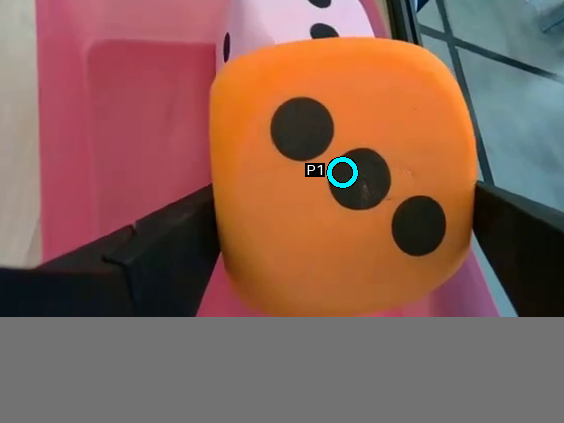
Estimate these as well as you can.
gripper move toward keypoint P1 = Left 0.5 cm, then up 1.8 cm, then back 2.0 cm
